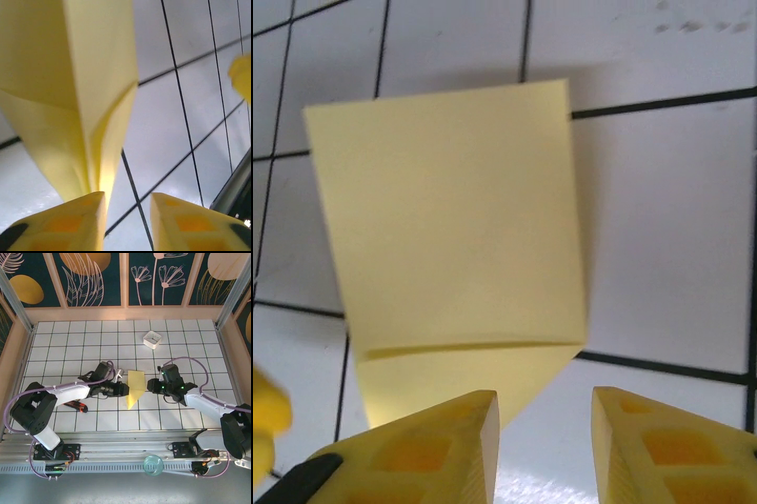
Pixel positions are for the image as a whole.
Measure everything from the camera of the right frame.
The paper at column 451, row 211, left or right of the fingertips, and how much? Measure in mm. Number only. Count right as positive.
-36

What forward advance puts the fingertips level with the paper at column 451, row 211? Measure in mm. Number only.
89

